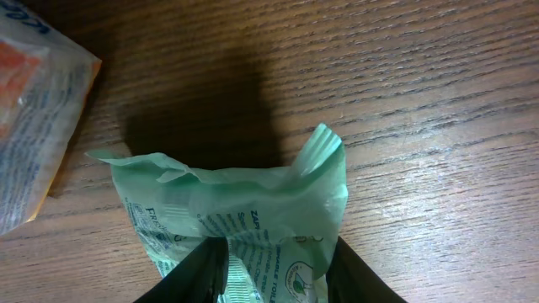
Cropping steadily from the right border, which object starts losing pixels first: the packet near column 49, row 68 or the green sachet near column 272, row 207? the green sachet
Were the packet near column 49, row 68 exchanged with an item placed at the very middle of the picture, in which direction, right or left, would the packet near column 49, row 68 be carried? right
